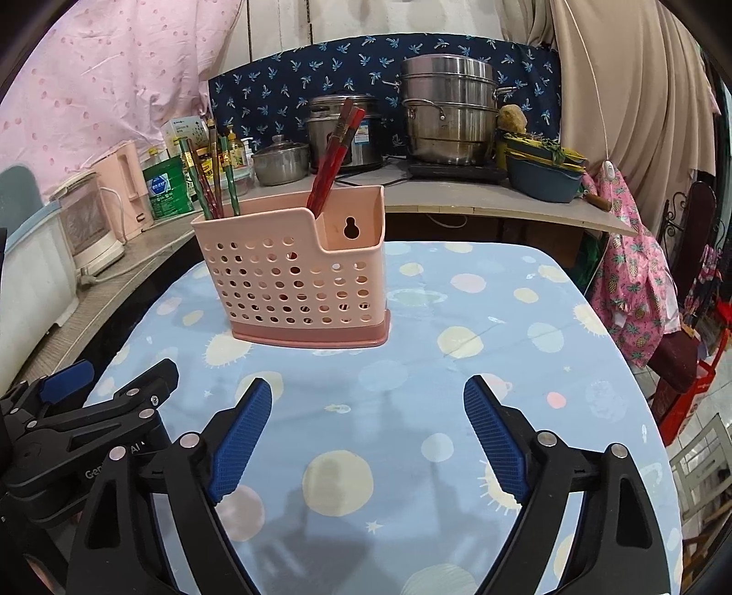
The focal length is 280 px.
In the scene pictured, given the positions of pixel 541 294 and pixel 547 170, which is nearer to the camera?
pixel 541 294

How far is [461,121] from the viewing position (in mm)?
580

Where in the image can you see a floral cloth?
(636, 279)

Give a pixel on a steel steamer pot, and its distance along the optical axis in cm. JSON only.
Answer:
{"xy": [451, 115], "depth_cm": 57.0}

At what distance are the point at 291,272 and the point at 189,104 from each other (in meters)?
1.166

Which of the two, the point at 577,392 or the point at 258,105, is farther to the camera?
the point at 258,105

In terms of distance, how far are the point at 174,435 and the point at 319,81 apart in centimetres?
115.7

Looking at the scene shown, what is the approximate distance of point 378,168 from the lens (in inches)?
33.35

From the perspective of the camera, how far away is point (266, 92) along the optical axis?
0.850 metres

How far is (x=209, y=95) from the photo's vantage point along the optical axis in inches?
32.83

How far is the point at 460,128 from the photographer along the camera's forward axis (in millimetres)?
595

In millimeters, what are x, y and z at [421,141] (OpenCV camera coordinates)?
(145, -452, 667)

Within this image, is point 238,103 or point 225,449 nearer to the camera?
point 225,449

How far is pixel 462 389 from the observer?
23.2 centimetres

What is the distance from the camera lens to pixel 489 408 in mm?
84

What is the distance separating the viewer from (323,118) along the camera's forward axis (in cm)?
69.5

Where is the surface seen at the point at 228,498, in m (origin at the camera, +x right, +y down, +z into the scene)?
(-0.108, 0.147, 0.163)

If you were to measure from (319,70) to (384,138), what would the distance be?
39.1 cm

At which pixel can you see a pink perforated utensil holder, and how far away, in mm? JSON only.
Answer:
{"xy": [293, 279], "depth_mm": 247}

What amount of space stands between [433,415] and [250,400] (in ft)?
0.550
